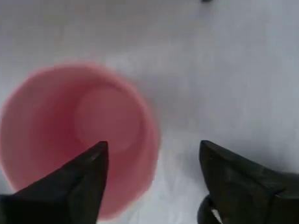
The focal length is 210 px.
what is distance between the pink mug at (x=75, y=134) and the spot at (x=126, y=17) Answer: ~118 millimetres
how far is the spot at (x=168, y=22) from the spot at (x=56, y=59) in real life Answer: ~110 millimetres
Q: distance between the spot at (x=196, y=67) and the spot at (x=273, y=96)? Answer: ~75 millimetres
So how far is the spot at (x=239, y=82) from the spot at (x=175, y=130)? Answer: ~74 millimetres
